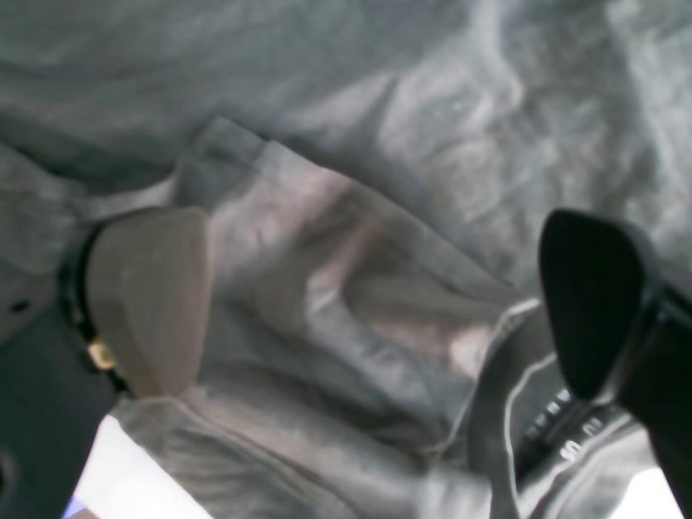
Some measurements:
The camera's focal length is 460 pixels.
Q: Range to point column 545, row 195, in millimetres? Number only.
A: 183
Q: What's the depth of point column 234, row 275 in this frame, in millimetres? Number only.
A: 193
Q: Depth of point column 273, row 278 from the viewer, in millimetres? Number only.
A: 189
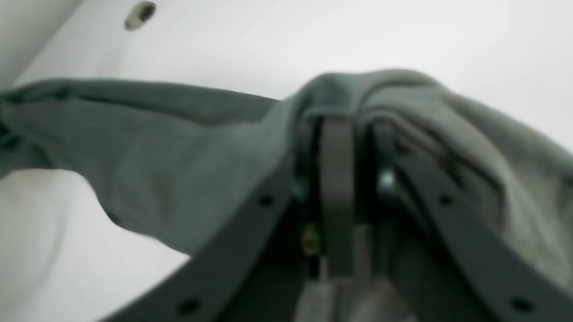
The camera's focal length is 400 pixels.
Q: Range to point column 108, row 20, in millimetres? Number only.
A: 794
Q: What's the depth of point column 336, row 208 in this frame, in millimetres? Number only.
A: 92
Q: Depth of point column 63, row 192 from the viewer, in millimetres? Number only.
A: 590
